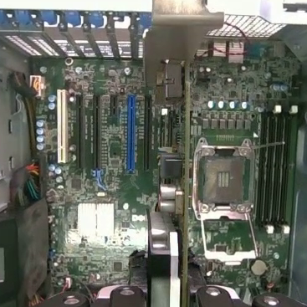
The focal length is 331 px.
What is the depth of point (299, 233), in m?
0.400
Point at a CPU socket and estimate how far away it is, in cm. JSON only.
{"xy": [223, 180], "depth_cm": 40.8}
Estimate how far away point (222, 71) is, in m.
0.395
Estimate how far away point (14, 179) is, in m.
0.337
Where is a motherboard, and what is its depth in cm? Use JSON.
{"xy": [97, 221], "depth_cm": 40.6}
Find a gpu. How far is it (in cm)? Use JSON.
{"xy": [166, 272], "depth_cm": 12.6}
